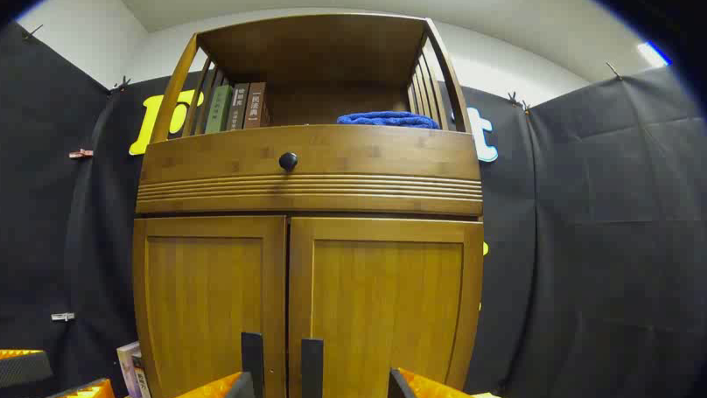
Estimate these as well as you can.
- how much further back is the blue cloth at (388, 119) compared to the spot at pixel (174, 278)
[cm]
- About 17.9 cm.
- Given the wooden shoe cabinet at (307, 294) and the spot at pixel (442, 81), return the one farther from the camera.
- The spot at pixel (442, 81).
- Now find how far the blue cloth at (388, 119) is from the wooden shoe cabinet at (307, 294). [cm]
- About 38.8 cm.
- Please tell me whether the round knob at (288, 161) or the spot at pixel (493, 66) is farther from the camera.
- The spot at pixel (493, 66).
